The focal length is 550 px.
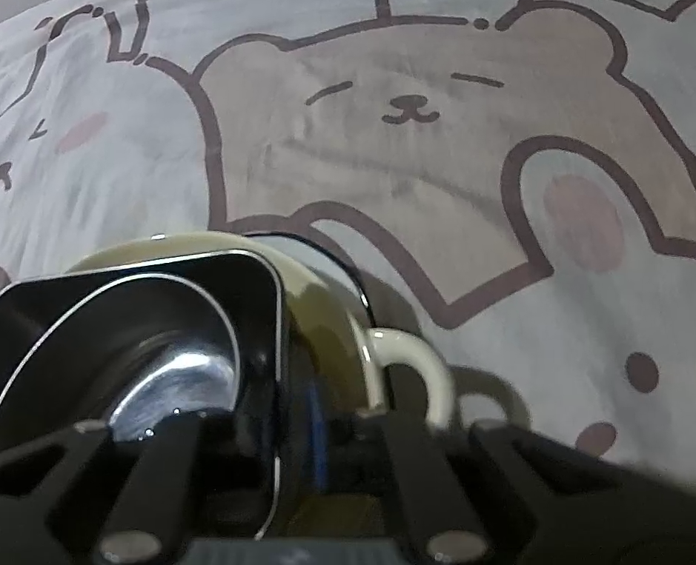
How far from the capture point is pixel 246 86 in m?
0.376

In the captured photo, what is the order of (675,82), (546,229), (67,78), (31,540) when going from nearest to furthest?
(31,540) < (546,229) < (675,82) < (67,78)

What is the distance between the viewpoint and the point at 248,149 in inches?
13.54

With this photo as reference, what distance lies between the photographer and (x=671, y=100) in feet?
1.019

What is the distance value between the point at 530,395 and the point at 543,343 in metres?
0.027

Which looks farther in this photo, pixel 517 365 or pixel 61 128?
pixel 61 128

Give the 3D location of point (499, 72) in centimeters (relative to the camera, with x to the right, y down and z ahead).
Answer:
(10.4, -14.0, 34.4)

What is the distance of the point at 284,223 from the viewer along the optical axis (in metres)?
0.311

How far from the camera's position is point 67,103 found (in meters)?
0.408

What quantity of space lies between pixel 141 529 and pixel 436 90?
1.098 feet

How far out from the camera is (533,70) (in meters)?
0.339

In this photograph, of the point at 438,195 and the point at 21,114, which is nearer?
the point at 438,195

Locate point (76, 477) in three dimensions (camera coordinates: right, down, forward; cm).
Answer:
(-3.8, 2.8, 6.8)

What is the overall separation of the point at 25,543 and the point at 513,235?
0.270 meters

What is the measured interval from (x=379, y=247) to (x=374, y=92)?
0.397ft

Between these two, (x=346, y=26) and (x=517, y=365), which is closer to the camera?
(x=517, y=365)

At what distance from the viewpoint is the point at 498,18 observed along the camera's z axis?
37.1 centimetres

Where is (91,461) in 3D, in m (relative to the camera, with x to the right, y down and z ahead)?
(-0.038, 0.028, 0.074)

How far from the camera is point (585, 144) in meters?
0.305

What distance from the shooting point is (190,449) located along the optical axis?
0.268ft

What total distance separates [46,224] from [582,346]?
1.139 ft

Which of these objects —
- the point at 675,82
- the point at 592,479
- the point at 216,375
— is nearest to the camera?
the point at 592,479

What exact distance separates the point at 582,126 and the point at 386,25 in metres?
0.168
